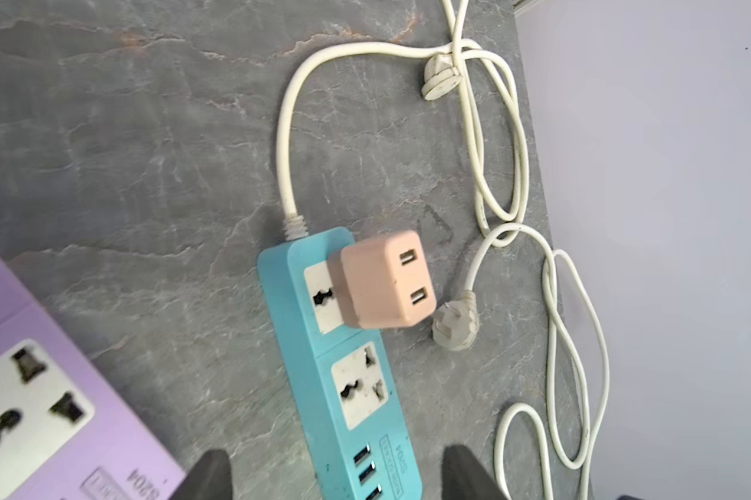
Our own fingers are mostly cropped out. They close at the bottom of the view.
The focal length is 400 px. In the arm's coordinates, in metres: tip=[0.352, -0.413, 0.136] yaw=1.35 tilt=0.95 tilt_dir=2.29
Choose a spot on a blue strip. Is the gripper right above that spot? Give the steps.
Blue strip: pixel (344, 388)
Where the gripper would land: (161, 419)
Offset right in the image ≈ 0.086 m
Offset up in the image ≈ 0.009 m
Image right, in the arm's axes = (cos(yaw), sin(yaw)) = (cos(1.35), sin(1.35)) = (0.219, 0.976)
Image up, in the arm's axes = (-sin(yaw), cos(yaw)) = (-0.976, 0.219)
Move = offset right * image right + offset up * image up = 0.086 * (0.219, 0.976) + 0.009 * (-0.976, 0.219) = (0.010, 0.086) m
Goal = tip + move = (0.352, -0.413) + (0.010, 0.086) = (0.362, -0.327) m
Distance to move = sqrt(0.010^2 + 0.086^2) = 0.087 m
Lined up (within 0.02 m)? 0.087 >= 0.02, so no
